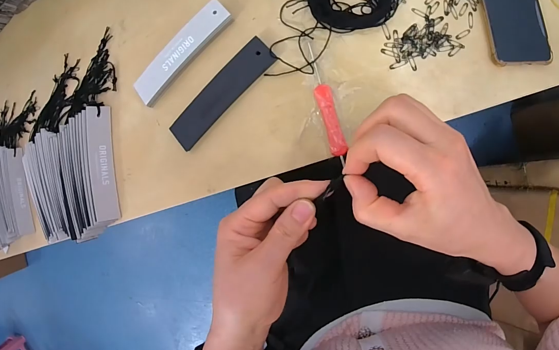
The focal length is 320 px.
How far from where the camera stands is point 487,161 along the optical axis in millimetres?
901

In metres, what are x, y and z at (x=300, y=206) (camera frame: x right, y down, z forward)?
(0.014, 0.022, 0.227)

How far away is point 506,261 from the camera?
0.190m

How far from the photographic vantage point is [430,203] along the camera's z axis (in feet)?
0.567

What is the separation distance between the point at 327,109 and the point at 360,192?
4.10 inches

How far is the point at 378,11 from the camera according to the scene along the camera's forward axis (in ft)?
0.857

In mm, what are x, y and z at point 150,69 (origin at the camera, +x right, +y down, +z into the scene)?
(-144, -106, 308)

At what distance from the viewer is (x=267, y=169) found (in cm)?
30.1

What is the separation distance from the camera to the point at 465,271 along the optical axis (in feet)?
0.804

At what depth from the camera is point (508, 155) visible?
34.49 inches

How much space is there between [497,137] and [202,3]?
3.358 ft

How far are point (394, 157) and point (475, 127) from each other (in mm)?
980

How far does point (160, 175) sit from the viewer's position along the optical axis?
0.327 meters

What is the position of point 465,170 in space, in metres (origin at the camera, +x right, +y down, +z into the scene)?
(0.109, -0.001, 0.165)

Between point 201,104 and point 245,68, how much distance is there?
0.181 ft

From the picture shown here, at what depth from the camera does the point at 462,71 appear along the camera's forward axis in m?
0.253

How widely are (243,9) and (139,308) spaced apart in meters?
1.405
